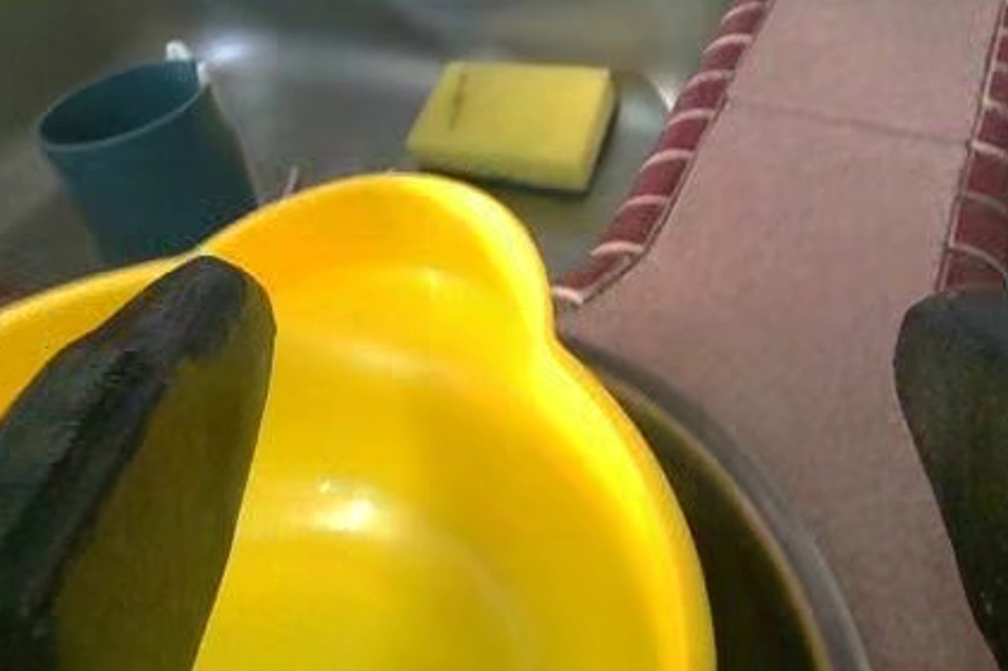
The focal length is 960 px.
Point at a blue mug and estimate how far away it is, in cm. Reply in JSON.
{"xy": [142, 146], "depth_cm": 39.6}
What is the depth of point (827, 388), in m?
0.18
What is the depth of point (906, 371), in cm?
10.1
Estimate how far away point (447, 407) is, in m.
0.14
